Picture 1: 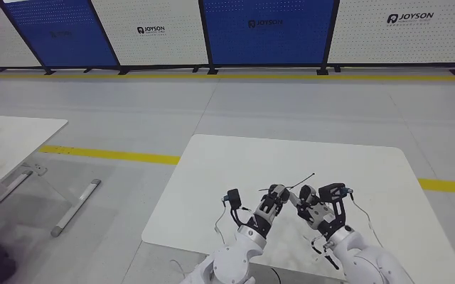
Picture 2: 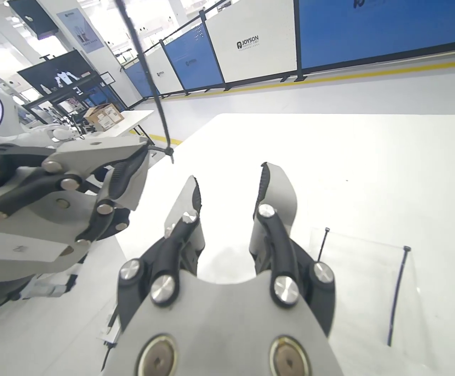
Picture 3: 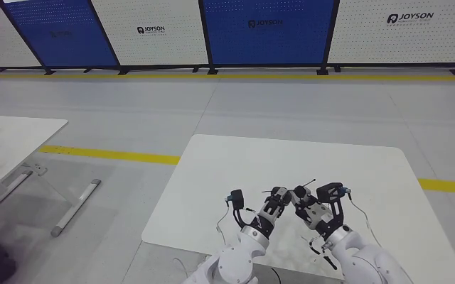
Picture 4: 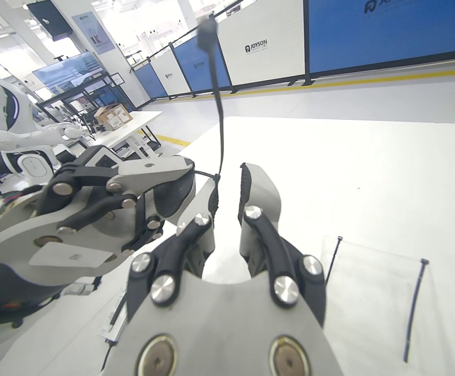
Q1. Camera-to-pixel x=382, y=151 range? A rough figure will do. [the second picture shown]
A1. 0.3 metres

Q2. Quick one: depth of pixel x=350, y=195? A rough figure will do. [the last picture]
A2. 0.3 metres

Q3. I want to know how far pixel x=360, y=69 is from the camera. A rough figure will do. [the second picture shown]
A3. 1.8 metres

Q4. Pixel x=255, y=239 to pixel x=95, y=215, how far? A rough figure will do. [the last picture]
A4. 0.1 metres

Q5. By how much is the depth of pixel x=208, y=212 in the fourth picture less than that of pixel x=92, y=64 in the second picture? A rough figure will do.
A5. 3.0 metres

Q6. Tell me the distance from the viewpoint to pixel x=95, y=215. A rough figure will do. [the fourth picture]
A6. 0.1 metres

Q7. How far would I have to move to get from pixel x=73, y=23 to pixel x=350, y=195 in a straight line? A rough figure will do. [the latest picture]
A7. 4.6 metres

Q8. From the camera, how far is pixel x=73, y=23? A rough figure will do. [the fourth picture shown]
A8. 2.6 metres

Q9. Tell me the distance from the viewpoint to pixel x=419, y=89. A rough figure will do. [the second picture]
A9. 1.3 metres

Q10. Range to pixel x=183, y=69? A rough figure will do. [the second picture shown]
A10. 3.1 metres

